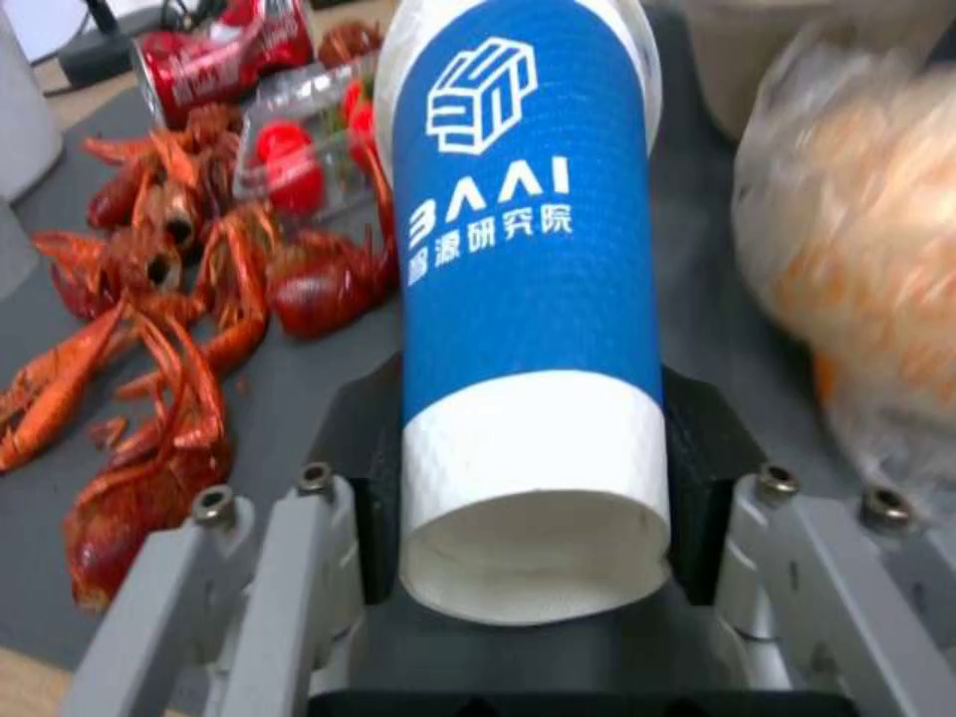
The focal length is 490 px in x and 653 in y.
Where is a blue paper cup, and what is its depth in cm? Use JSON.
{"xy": [528, 260], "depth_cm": 8.7}
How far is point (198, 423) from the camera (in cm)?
15.6
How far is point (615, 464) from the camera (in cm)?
7.9
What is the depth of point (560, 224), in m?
0.09
